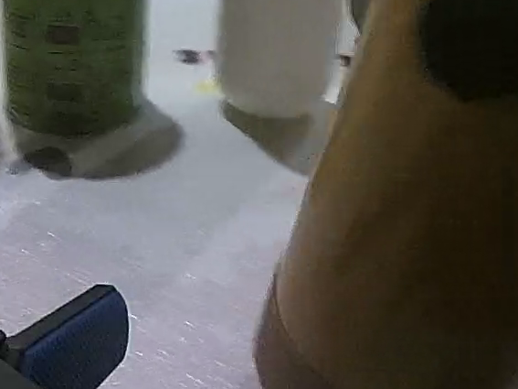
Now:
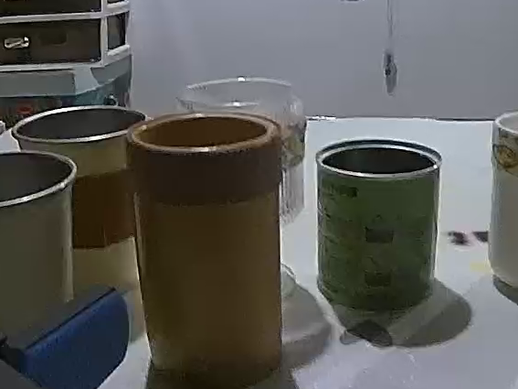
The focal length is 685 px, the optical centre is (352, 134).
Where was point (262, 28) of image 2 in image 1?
out of view
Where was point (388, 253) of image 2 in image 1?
[77, 59]
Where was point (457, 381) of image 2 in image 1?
[143, 224]
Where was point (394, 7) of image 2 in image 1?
out of view
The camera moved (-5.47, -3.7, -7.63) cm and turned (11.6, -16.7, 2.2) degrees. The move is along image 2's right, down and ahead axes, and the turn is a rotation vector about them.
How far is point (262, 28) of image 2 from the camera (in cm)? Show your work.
In image 1: out of view, so can't triangulate
Depth ≈ 139.1 cm
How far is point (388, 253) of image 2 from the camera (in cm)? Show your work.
In image 1: (77, 59)
Lens distortion: too large to triangulate
Depth ≈ 38.0 cm
